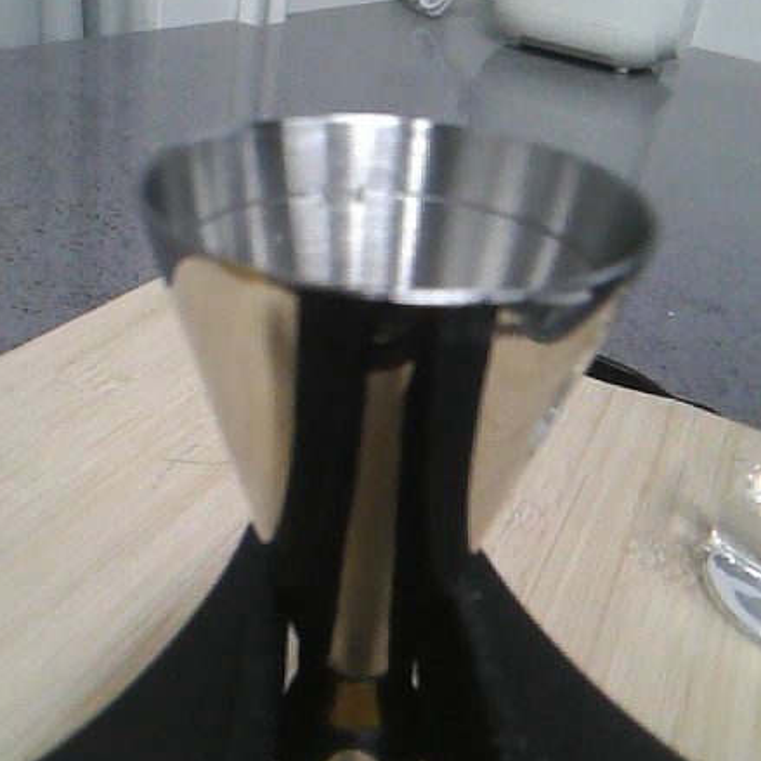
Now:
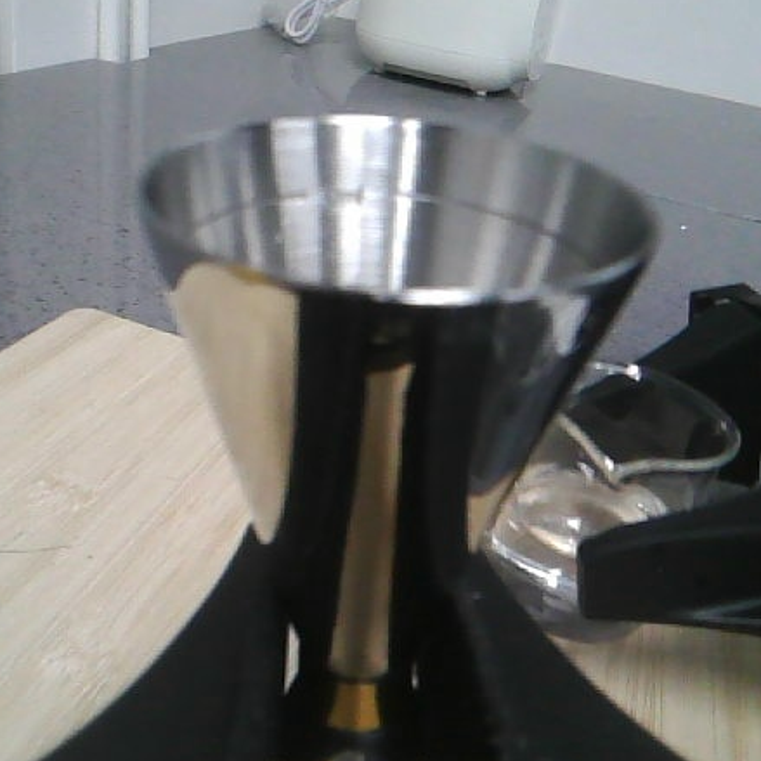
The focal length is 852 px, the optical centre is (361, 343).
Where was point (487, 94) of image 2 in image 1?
[629, 72]
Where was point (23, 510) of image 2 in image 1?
[196, 423]
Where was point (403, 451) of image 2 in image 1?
moved
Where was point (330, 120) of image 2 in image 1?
moved
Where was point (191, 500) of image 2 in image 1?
hidden
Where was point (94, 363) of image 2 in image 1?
hidden
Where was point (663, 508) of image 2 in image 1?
out of view
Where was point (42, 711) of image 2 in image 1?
hidden
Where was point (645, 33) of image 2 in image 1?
out of view
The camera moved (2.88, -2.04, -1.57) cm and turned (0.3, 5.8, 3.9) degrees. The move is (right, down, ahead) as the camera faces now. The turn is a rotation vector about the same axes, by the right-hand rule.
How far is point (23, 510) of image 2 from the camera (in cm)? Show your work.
Same point in image 1: (196, 423)
Lens distortion: small
Corrected for the turn = (196, 423) rotated by (-0.3, -5.8, -3.9) degrees = (111, 444)
Shift in x = 111 − 23 = 88 px
Pixels from centre = 111 − 361 = -250 px
Depth = (focal length × move right − pixels from centre × move ahead) ÷ shift = (852 × 2.88 − (-250) × (-1.57)) ÷ 88 = (2453.76 − 392.5) ÷ 88 = 2061.26 ÷ 88 = 23.4 cm
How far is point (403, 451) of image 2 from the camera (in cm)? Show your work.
Same point in image 1: it moved, so can't triangulate
Depth by eye ≈ 6.9 cm
